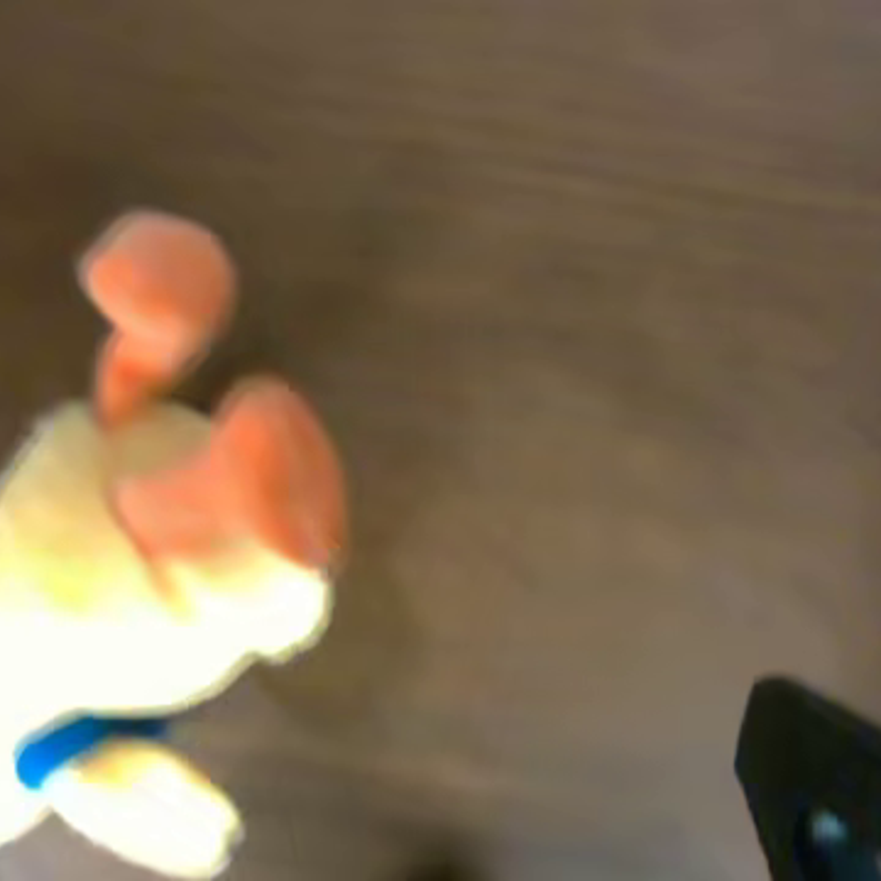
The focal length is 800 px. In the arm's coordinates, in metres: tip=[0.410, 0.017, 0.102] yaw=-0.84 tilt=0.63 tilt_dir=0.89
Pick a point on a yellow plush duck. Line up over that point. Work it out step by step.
Yellow plush duck: pixel (157, 542)
Where the gripper would land: (413, 645)
Offset right in the picture ≈ -0.044 m
Offset up in the picture ≈ 0.023 m
Picture right, in the arm's axes = (cos(yaw), sin(yaw)) = (cos(-0.84), sin(-0.84)) = (0.667, -0.745)
Picture up, in the arm's axes = (-sin(yaw), cos(yaw)) = (0.745, 0.667)
Move = offset right × picture right + offset up × picture up = -0.044 × (0.667, -0.745) + 0.023 × (0.745, 0.667) = (-0.012, 0.048) m
Goal = tip + move = (0.410, 0.017) + (-0.012, 0.048) = (0.398, 0.065) m
Distance to move = √((-0.012)² + 0.048²) = 0.049 m
Lined up before the move (within 0.02 m)? 0.049 ≥ 0.02, so no
